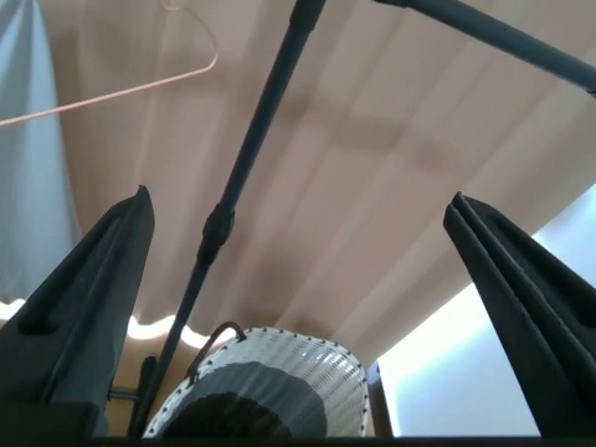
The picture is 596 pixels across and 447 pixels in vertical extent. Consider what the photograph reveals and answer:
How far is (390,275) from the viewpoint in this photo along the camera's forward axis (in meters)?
1.014

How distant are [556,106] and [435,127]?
19.0 centimetres

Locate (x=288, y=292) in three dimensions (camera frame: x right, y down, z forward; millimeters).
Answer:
(-24, 179, 1054)

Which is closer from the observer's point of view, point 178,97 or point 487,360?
point 178,97

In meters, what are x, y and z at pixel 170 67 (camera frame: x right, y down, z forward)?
(-0.192, -0.236, 0.603)

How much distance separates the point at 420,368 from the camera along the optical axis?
3.614 ft

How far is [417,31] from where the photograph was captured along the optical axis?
0.607 m

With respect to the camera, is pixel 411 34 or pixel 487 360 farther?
pixel 487 360

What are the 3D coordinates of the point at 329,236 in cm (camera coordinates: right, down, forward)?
(7.2, 3.0, 92.4)

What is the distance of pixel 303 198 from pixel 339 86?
25.4 cm

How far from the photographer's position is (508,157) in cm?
76.1

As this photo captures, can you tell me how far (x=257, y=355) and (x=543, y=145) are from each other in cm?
69.0

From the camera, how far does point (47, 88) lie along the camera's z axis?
0.557 meters

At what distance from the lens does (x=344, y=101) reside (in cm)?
67.5

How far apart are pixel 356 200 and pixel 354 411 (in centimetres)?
42.5

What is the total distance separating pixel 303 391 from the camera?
932 mm

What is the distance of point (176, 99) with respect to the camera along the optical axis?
2.110ft

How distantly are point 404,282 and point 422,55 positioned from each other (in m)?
0.571

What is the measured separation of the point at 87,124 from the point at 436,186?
0.656m

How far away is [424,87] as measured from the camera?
0.676m

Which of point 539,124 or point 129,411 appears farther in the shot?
point 129,411
